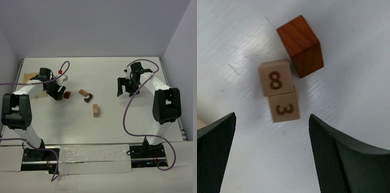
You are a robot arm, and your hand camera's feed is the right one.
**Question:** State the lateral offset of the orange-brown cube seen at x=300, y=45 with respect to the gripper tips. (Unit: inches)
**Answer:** right 1.0in

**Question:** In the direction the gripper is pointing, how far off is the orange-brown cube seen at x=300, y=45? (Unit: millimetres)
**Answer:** 47mm

